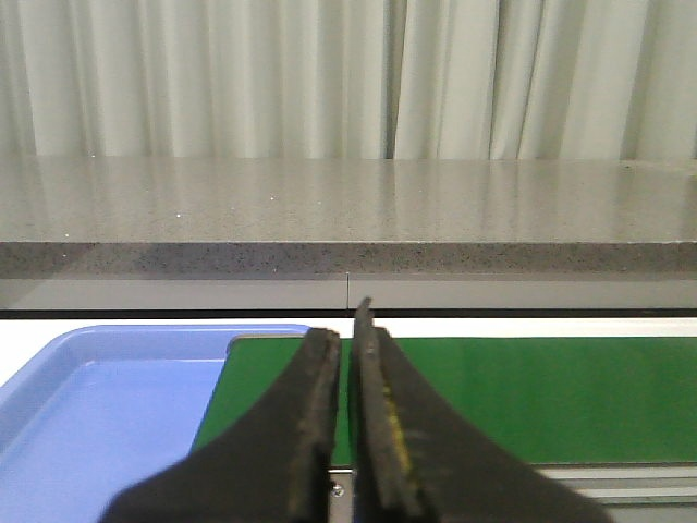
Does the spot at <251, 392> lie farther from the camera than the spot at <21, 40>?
Nope.

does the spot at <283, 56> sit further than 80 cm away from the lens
Yep.

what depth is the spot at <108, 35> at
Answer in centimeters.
It's about 105.7 cm away.

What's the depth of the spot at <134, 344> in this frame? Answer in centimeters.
That's 53.1 cm.

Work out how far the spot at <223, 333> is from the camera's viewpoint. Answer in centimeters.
About 53.3 cm from the camera.

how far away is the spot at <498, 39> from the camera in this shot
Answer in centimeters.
It's about 110.8 cm away.

